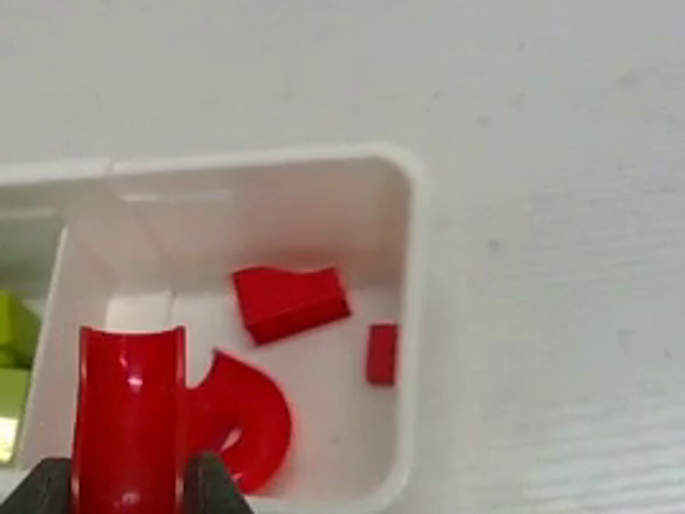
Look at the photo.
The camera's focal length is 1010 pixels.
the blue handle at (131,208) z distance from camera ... Blue handle not visible.
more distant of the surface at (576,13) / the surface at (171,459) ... The surface at (576,13).
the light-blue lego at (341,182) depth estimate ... Not in this picture.
